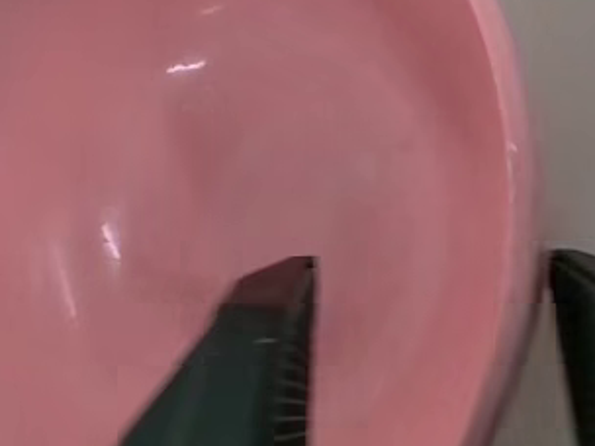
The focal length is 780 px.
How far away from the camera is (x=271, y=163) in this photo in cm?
16.2

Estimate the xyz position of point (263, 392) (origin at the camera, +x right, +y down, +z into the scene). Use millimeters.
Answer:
(-3, 15, 69)

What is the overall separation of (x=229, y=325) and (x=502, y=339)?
0.031 metres

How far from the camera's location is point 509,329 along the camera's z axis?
3.36 inches

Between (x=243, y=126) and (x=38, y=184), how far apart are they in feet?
0.164

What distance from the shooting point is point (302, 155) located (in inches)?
6.21

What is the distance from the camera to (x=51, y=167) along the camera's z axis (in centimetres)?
17.9

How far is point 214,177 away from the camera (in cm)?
17.0

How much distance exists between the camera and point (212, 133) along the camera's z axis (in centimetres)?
17.1

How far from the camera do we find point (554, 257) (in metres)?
0.096

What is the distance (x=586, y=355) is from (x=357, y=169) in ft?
0.244

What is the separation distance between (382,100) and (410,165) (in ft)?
0.046

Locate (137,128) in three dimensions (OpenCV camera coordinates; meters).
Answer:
(-0.036, -0.021, 0.178)

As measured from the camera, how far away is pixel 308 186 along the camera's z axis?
0.157m

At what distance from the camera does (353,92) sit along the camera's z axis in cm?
15.1

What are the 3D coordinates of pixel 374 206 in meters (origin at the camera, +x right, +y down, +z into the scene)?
(0.015, -0.003, 0.148)
